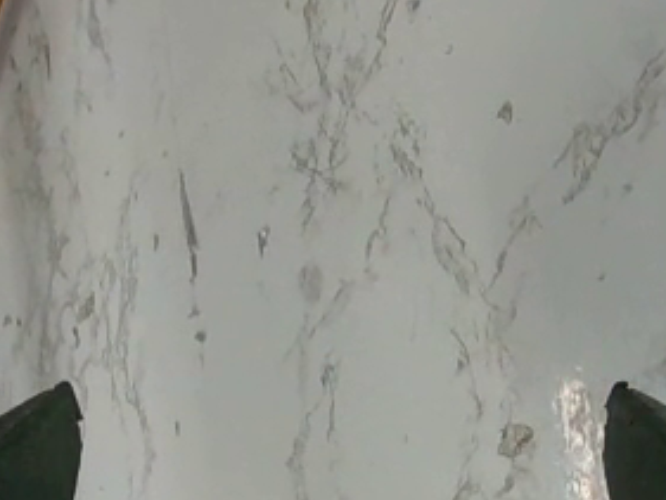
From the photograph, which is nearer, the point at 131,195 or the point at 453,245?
the point at 453,245

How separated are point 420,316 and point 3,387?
15.42 inches

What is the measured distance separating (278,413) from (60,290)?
211mm

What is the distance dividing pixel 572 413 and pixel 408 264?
0.067 meters

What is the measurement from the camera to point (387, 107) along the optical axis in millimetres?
270

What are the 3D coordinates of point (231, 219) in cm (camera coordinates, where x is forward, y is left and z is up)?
(34.3, 3.7, 1.1)

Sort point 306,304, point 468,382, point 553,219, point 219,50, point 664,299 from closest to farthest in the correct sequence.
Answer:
point 664,299, point 553,219, point 468,382, point 306,304, point 219,50

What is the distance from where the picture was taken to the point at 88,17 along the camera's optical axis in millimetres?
448

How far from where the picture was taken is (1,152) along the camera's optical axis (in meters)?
0.563

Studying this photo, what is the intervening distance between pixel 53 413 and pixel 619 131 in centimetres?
13.5

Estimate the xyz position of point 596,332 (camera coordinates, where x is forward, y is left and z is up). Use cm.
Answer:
(21.1, -6.0, -1.9)

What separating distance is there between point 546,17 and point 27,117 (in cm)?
37.3

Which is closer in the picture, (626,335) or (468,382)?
(626,335)

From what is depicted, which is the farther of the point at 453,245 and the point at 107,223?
the point at 107,223

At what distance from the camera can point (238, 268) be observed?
339 millimetres

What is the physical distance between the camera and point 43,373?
0.510 meters

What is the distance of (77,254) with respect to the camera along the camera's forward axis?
46.7 cm

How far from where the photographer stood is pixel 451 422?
0.250 m

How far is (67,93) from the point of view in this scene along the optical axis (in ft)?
1.554

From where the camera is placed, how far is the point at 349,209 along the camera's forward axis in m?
0.285

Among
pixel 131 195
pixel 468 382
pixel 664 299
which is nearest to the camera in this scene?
pixel 664 299

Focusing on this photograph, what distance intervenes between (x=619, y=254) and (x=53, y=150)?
0.359 meters

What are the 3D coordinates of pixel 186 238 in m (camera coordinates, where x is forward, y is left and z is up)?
(0.371, 0.058, 0.004)
